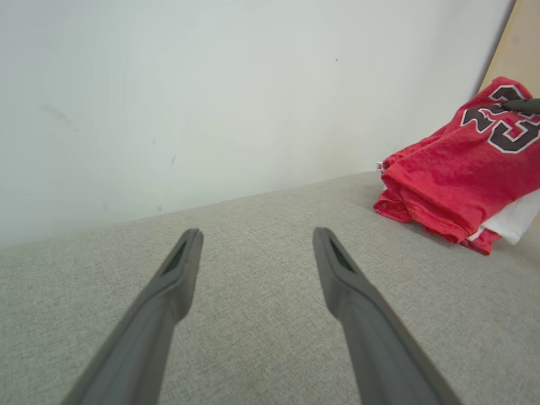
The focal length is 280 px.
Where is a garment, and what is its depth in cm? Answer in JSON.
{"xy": [458, 168], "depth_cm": 32.1}
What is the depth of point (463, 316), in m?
0.20
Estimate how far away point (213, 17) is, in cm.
42.8
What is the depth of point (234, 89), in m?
0.50
